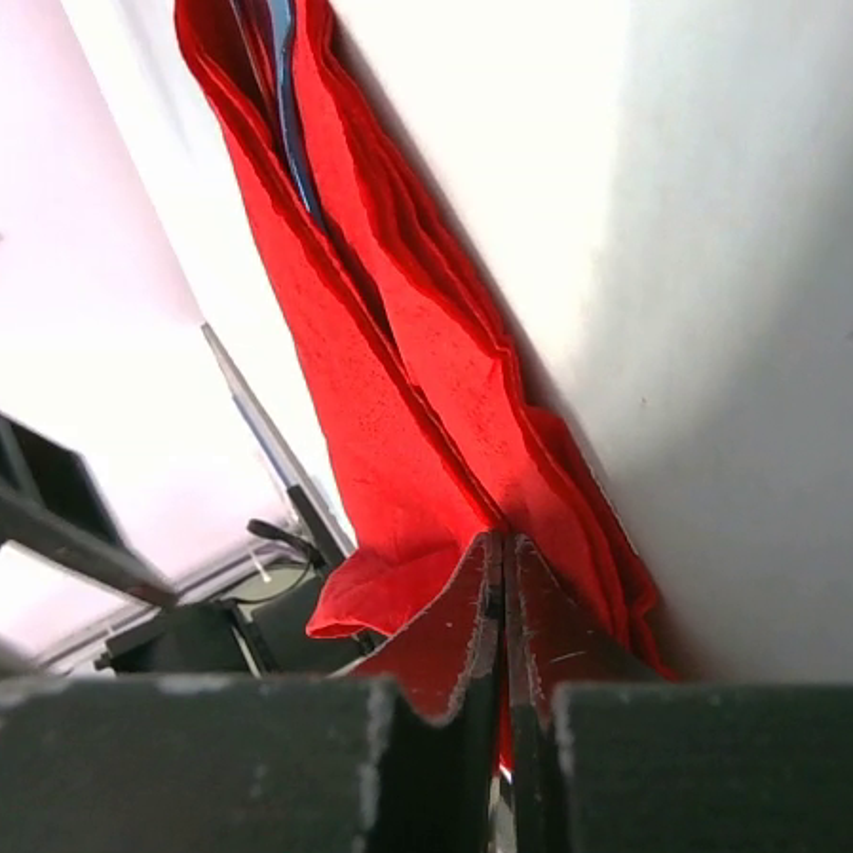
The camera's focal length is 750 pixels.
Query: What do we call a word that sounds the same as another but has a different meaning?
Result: It is called a homophone.
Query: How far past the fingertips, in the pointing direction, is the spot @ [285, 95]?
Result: 0.059 metres in the pointing direction.
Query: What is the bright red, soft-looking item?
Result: A folded cloth or napkin
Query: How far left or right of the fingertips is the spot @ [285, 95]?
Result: Best guess: 0.041 metres to the left.
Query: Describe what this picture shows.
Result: A dark, worn gripper pinches a folded red cloth with something shiny tucked inside it, over a pale surface with a room in the background.
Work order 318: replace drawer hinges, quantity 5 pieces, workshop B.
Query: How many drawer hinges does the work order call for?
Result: 5 pieces
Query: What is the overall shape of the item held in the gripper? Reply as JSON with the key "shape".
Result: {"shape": "long and narrow"}
